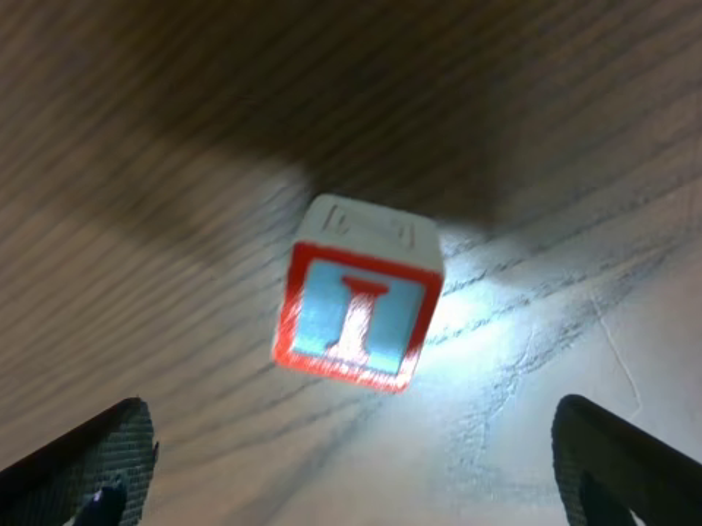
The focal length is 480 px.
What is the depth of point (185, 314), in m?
0.135
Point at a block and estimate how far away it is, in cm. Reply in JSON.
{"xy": [366, 276], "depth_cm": 8.8}
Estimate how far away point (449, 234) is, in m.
0.117
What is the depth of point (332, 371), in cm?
9.8
